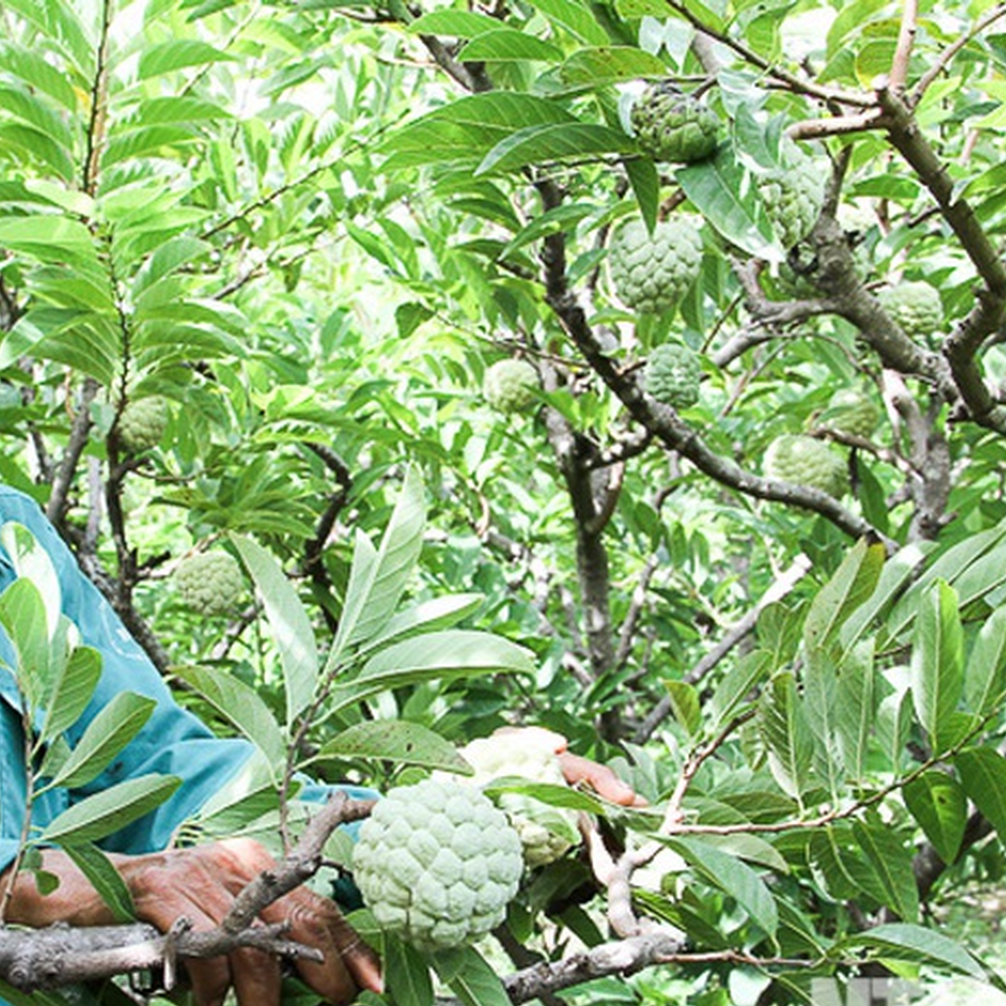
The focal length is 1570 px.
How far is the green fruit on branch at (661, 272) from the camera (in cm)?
192.7
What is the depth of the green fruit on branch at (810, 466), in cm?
296.5
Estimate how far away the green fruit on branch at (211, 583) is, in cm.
278.7
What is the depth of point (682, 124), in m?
1.422
